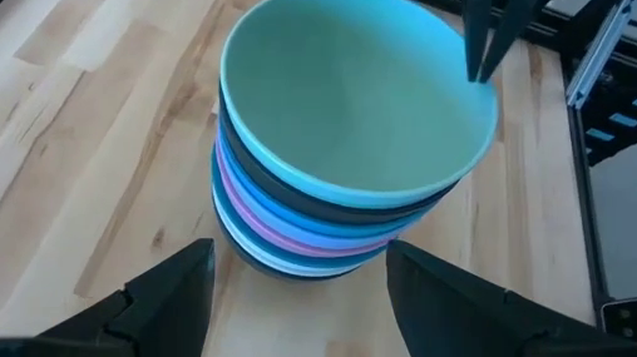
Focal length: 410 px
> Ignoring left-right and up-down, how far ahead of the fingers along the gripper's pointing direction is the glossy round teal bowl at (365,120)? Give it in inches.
~6.3in
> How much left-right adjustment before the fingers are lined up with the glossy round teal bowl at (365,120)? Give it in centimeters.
5.3cm to the right
